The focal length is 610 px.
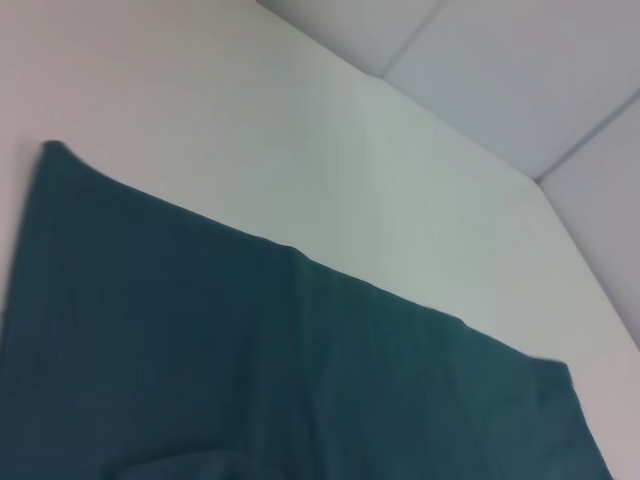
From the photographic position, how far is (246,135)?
0.529 m

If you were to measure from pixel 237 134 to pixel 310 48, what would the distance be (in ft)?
1.016

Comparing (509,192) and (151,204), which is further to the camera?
(509,192)

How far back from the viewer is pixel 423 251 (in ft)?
1.993

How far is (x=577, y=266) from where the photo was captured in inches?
35.81

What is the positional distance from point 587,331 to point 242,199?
515mm

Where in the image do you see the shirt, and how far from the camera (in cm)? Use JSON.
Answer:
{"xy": [250, 371], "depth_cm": 34.6}

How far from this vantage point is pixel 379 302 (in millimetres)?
482

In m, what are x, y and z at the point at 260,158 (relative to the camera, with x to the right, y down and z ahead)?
(-0.045, -0.073, 0.519)

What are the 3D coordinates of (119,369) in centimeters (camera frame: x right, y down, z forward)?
(-9.4, 6.1, 29.6)

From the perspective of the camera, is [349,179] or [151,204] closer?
[151,204]

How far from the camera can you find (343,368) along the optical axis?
0.403m

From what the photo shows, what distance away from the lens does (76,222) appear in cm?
33.8

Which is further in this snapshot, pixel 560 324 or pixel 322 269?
pixel 560 324

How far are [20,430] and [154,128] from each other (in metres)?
0.256

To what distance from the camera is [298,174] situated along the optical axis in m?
0.544

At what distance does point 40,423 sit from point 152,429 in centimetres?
5.1

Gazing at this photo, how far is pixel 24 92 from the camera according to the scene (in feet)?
1.256
